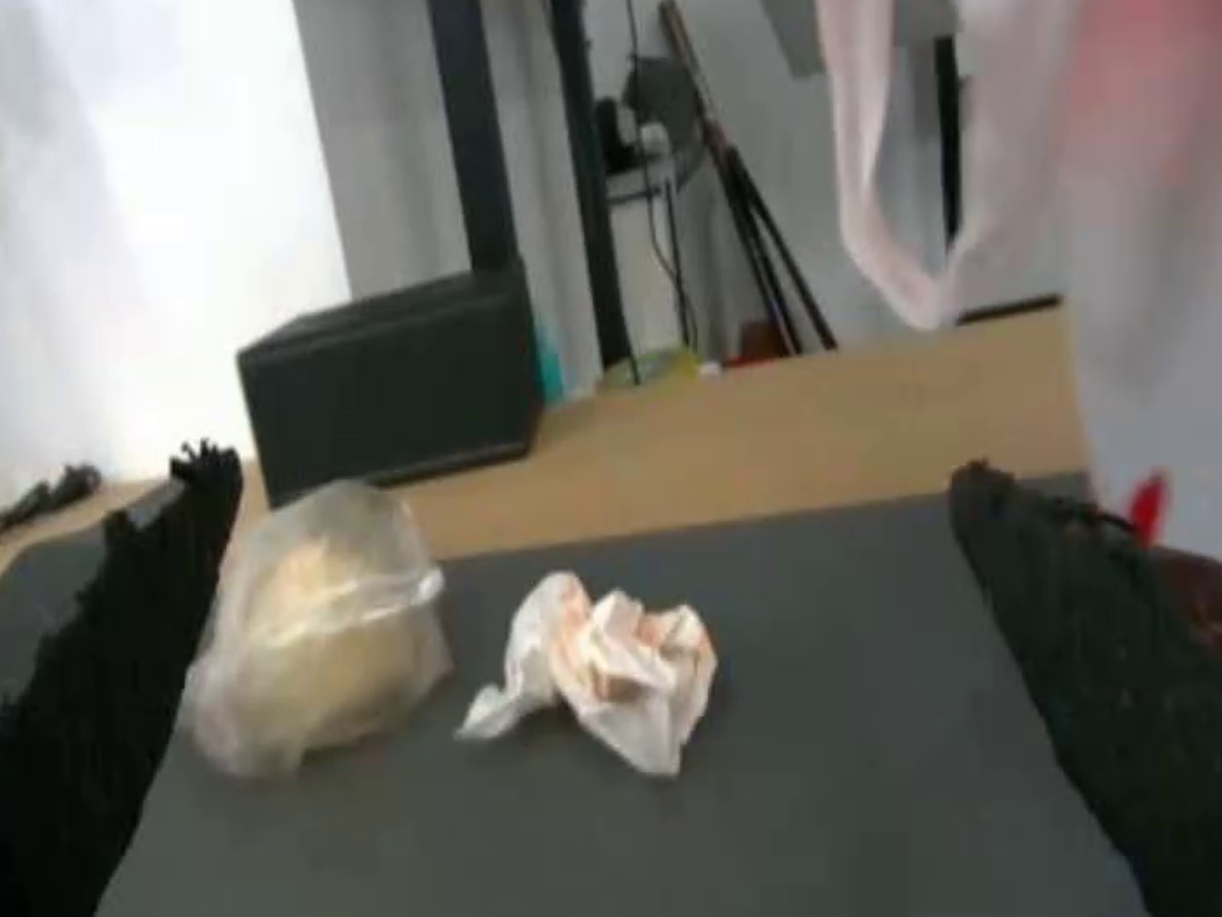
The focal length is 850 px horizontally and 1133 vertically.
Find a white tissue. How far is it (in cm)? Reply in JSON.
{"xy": [633, 673], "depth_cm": 29.4}
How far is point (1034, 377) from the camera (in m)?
0.495
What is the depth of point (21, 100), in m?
0.806
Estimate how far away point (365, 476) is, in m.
0.649
